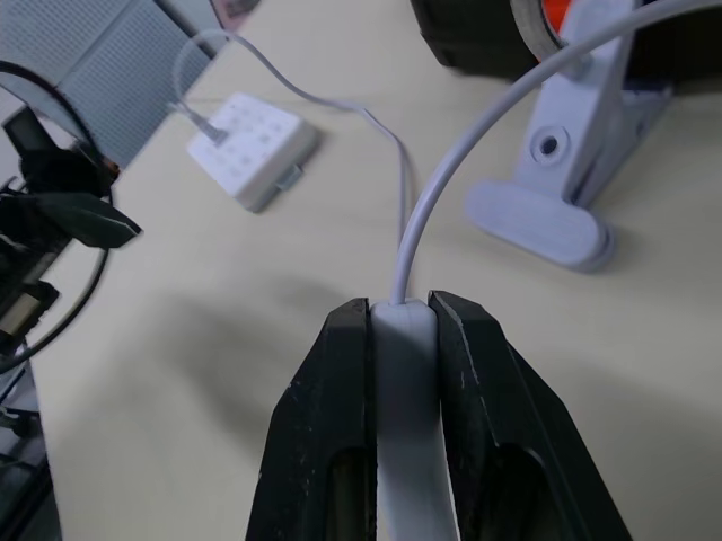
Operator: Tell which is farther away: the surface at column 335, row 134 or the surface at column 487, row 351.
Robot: The surface at column 335, row 134 sits farther back.
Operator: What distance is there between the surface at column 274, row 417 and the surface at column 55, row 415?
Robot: Just about 425 mm.
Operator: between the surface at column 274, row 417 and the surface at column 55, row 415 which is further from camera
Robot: The surface at column 55, row 415 is the farther one.
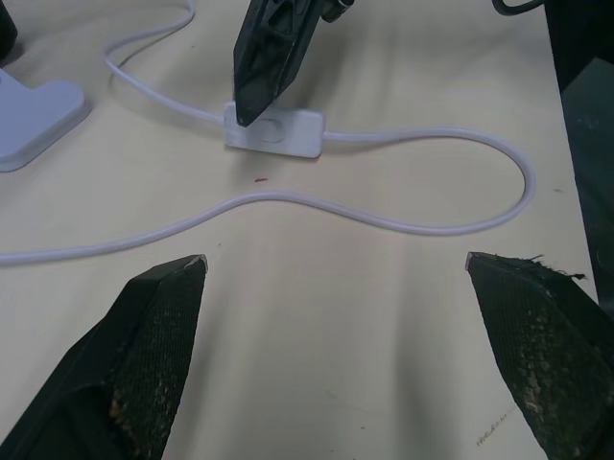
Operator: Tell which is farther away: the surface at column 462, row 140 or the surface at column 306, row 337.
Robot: The surface at column 462, row 140 sits farther back.
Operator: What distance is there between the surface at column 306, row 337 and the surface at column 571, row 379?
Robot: Just about 104 mm.
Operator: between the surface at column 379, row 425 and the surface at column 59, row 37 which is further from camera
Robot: The surface at column 59, row 37 is the farther one.
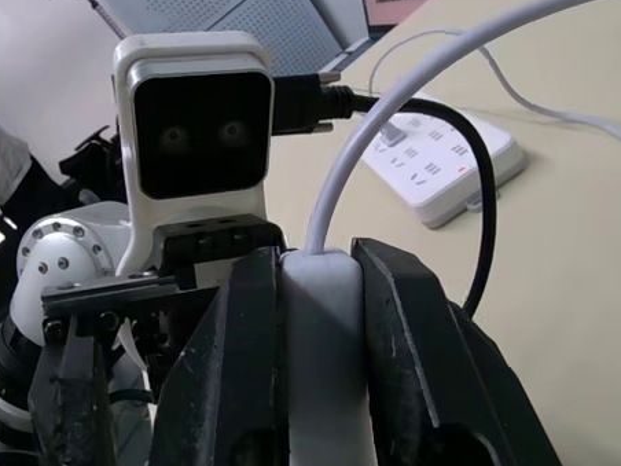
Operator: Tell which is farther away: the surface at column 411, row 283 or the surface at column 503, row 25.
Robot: The surface at column 503, row 25 sits farther back.
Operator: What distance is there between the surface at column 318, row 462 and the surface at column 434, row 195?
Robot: Just about 341 mm.
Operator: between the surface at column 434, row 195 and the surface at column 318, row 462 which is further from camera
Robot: The surface at column 434, row 195 is the farther one.
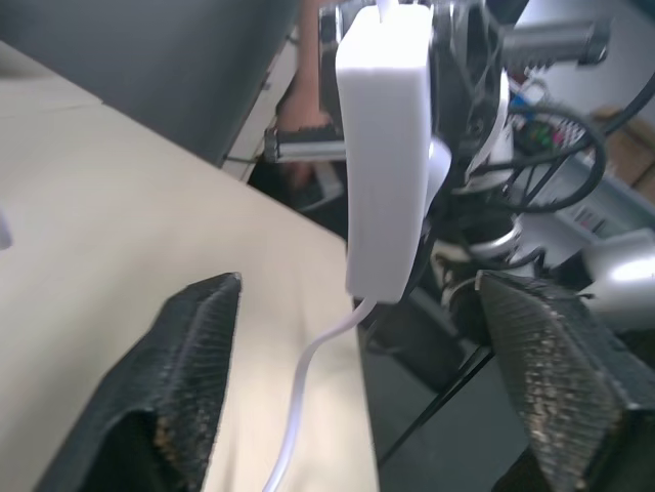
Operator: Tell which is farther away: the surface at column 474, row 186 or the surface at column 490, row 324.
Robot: The surface at column 474, row 186 sits farther back.
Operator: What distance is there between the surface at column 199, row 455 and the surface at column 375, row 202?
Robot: Just about 55 mm.
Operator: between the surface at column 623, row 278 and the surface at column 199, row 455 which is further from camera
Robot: The surface at column 623, row 278 is the farther one.
